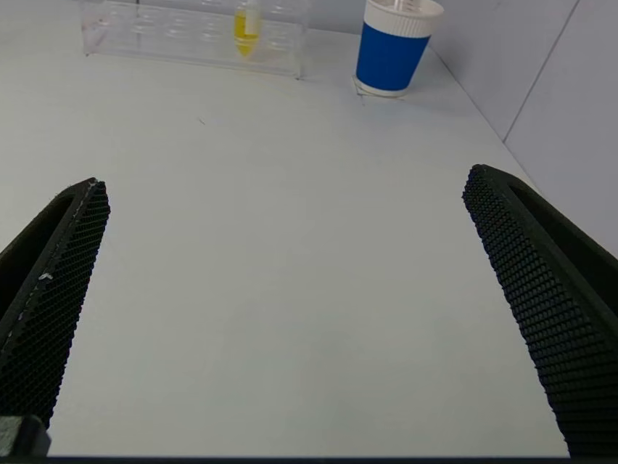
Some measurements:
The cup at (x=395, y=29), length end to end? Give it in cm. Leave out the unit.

8.9

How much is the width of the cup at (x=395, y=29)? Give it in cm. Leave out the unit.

6.2

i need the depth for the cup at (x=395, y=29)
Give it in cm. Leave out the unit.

45.6

